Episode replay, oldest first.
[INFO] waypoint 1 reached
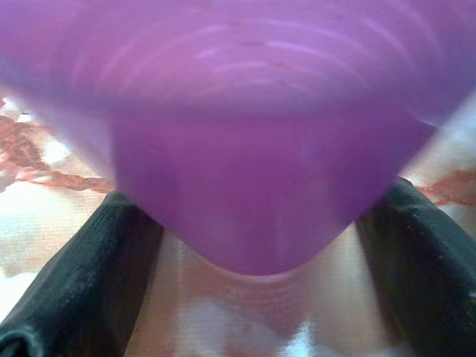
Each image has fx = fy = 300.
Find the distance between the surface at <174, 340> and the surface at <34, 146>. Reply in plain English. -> approx 4.0in
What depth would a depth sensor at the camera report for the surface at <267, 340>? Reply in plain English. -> 3.1in, roughly.
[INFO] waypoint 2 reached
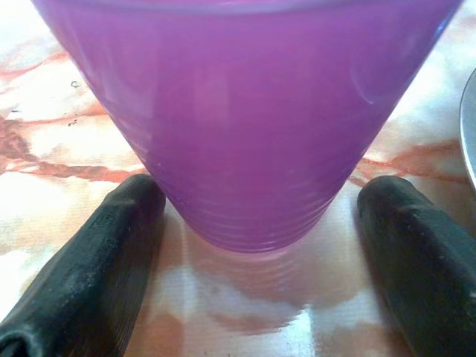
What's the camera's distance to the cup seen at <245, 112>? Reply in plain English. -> Its depth is about 1.8in.
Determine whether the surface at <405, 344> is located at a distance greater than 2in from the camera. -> yes
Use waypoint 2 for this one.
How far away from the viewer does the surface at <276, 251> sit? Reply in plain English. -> Approximately 3.8in.
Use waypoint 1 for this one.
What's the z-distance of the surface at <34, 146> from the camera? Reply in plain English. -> That's 5.1in.
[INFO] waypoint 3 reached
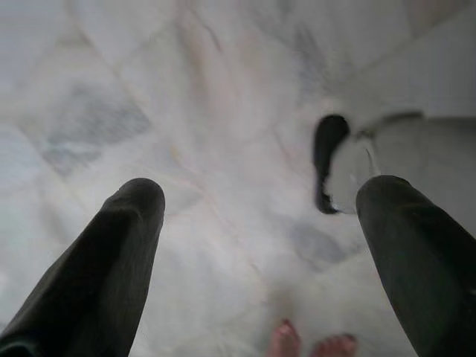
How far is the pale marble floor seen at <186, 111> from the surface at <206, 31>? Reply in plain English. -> Looks like 6.2in.
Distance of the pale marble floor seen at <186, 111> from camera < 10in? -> no
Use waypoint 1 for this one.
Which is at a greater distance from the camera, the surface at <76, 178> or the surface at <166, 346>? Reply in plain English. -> Looks like the surface at <76, 178>.
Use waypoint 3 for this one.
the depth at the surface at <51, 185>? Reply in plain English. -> That's 25.7in.
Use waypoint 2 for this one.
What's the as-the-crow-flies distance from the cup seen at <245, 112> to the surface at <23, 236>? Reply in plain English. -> They're about 3.9in apart.
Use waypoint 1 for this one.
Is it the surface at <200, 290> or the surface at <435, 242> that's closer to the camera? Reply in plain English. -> Looks like the surface at <435, 242>.
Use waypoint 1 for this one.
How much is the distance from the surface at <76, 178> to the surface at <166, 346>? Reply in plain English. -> 2.9in
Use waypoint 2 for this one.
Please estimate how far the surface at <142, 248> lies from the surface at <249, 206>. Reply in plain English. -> My estimate is 1.4in.
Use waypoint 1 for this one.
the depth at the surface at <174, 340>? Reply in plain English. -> Its depth is about 3.2in.
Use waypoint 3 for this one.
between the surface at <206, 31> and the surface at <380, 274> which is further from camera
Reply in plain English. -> The surface at <206, 31>.
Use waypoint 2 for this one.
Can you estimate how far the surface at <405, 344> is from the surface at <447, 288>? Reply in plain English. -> approx 1.3in
